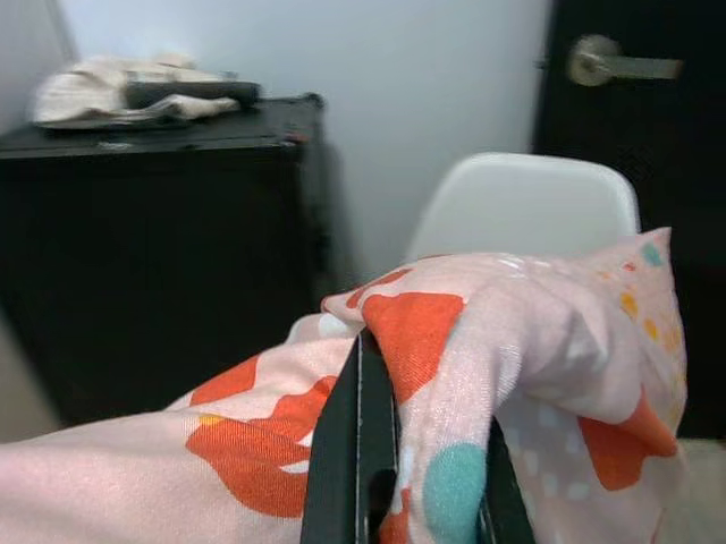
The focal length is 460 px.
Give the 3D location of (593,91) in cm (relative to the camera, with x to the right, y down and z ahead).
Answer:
(37.1, -29.4, 75.2)

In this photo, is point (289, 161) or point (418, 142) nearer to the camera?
point (289, 161)

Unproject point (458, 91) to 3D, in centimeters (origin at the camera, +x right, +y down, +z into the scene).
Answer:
(17.1, -33.5, 85.9)

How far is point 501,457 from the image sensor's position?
0.069m

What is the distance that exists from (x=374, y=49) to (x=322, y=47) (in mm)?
95

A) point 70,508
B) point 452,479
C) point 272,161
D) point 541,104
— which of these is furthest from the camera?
point 541,104

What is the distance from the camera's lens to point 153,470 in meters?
0.103

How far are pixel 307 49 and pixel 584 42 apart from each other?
1.529 ft

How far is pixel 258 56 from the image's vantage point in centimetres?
84.7

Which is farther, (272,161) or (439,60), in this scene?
(439,60)

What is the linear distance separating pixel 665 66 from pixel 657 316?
0.702 meters

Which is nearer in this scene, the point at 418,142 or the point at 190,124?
the point at 190,124

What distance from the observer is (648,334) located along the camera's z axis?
0.174 metres

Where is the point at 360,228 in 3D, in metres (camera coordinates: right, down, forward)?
(-0.014, -0.092, 1.006)

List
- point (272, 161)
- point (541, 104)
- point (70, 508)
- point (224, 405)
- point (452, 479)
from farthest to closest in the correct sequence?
1. point (541, 104)
2. point (272, 161)
3. point (224, 405)
4. point (70, 508)
5. point (452, 479)

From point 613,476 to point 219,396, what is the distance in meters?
0.122

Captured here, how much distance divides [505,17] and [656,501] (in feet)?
2.778

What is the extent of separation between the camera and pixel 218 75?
2.709ft

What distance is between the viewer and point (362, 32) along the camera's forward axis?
0.823m

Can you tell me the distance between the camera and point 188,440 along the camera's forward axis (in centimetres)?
11.1

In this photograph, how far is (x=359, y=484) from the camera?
66 millimetres

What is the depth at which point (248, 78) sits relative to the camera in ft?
2.840

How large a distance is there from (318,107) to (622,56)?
500 millimetres
